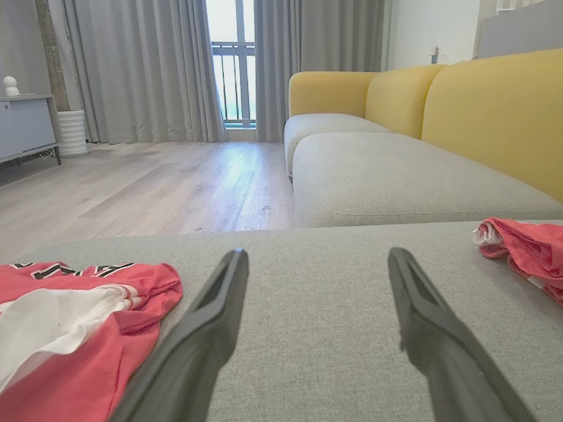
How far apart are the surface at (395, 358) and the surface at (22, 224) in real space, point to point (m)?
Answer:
Looks like 1.85 meters.
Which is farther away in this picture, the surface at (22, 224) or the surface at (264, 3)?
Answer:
The surface at (264, 3) lies farther out.
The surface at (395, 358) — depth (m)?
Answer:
Around 0.24 meters.
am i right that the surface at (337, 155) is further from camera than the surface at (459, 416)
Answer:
Yes
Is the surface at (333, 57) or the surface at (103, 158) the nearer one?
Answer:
The surface at (103, 158) is nearer the lens.
